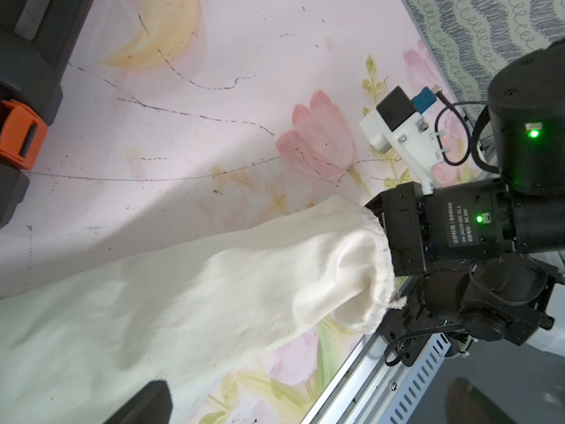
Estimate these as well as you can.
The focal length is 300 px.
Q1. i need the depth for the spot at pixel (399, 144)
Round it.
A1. 24 centimeters

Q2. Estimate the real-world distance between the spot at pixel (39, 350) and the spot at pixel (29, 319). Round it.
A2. 2 centimeters

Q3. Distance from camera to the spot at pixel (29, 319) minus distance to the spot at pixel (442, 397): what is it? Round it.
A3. -20 centimeters

